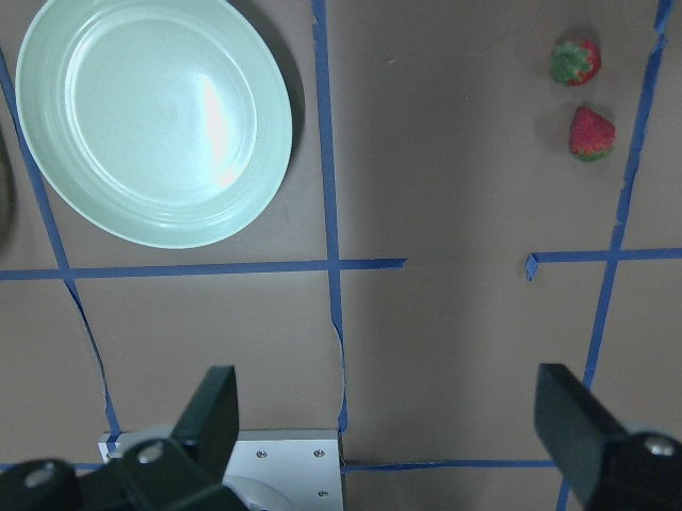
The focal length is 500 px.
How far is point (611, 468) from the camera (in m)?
0.104
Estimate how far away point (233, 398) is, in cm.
14.0
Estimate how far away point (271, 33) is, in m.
0.353
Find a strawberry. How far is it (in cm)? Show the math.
Location: (577, 61)
Endpoints: (575, 40), (575, 85)
Size in the image = 85 - 40 = 45 px
Actual size ≈ 2.9 cm
Depth = focal length · actual size / size in the image = 500 · 2.9 / 45 = 32.2 cm
